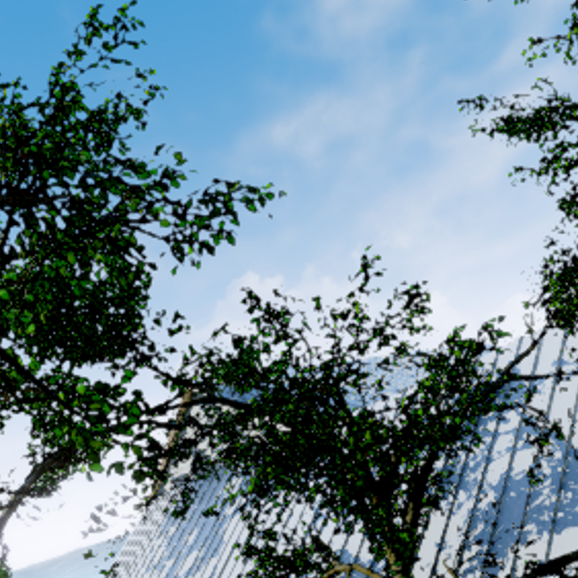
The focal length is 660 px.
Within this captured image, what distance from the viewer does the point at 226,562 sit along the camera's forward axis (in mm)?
14447

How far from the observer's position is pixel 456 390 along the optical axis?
10906 millimetres

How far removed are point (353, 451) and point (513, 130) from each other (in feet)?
64.0

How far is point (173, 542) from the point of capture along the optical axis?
1839 centimetres

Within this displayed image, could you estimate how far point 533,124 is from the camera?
23258mm

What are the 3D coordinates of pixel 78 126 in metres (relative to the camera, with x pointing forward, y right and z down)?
(11.95, -3.68, -2.72)

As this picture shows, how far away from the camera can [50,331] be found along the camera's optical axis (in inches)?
273

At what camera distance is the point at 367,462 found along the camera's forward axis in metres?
5.72

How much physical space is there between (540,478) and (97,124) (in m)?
9.70

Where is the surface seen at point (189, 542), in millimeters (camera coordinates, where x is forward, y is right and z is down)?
(17330, -2787, 7098)

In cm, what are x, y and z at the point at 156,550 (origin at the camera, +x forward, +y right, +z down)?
(1892, -405, 802)

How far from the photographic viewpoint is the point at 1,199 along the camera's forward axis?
493 centimetres

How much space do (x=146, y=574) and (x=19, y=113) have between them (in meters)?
13.2

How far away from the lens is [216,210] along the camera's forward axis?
6881 millimetres

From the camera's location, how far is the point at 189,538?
57.6ft
